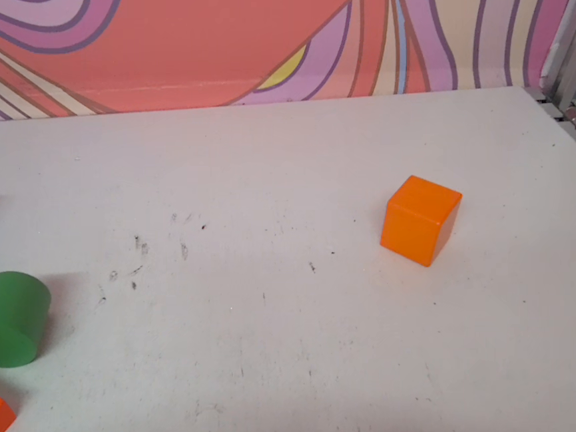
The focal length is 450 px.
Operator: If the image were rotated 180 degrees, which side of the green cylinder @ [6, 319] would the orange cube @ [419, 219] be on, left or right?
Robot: left
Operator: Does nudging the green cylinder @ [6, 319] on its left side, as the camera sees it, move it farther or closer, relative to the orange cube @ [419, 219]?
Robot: closer
